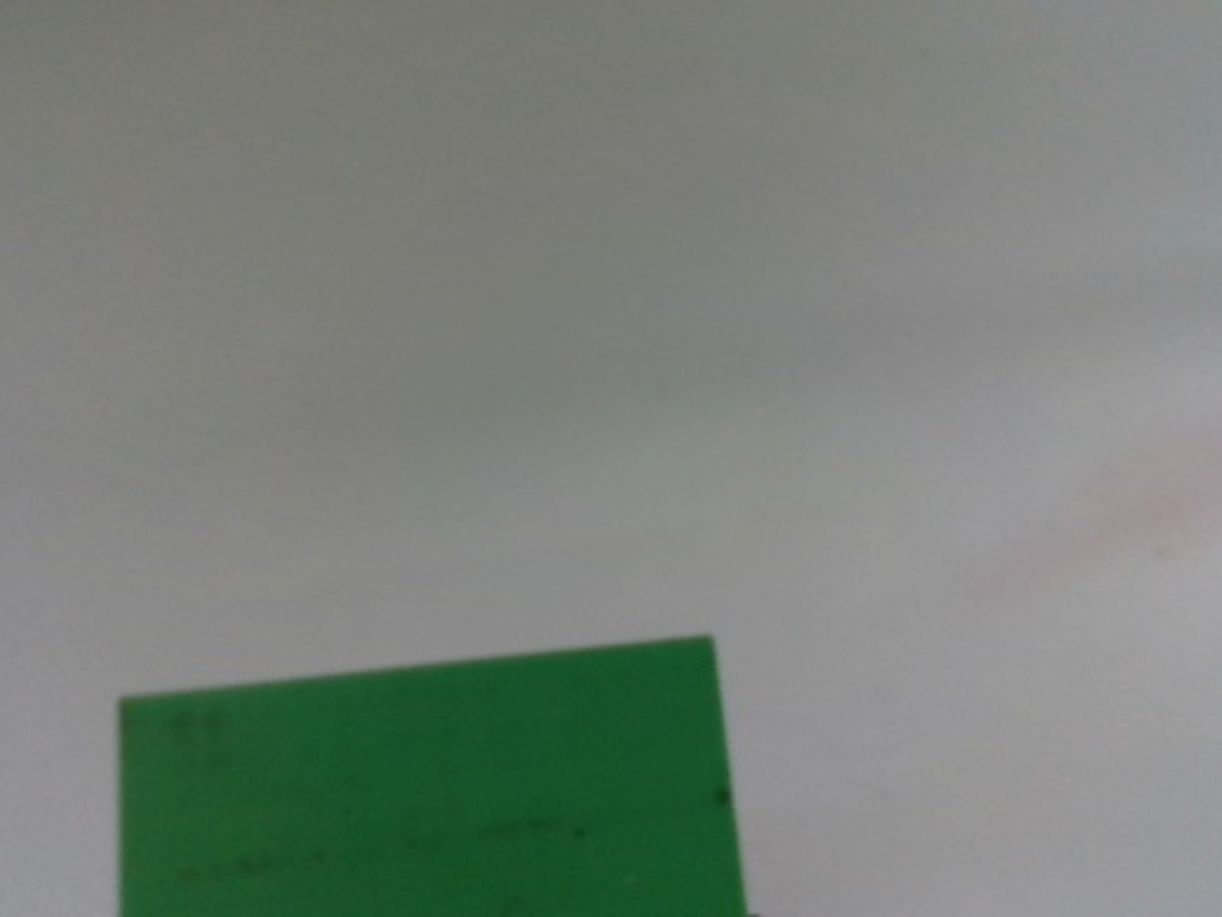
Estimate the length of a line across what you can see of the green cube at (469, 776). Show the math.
Real span ≈ 6.0 cm
Opposite edges: (120, 776), (729, 776)
Span in pixels = 729 - 120 = 609 px
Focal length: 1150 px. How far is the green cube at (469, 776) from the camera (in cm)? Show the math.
Depth = focal length · real span / span in pixels = 1150 · 6.0 / 609 = 11.3 cm
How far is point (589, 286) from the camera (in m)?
0.316
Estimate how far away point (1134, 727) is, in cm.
28.6
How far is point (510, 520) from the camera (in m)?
0.307
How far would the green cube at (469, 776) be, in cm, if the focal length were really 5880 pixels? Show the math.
Depth = focal length · real span / span in pixels = 5880 · 6.0 / 609 = 57.9 cm
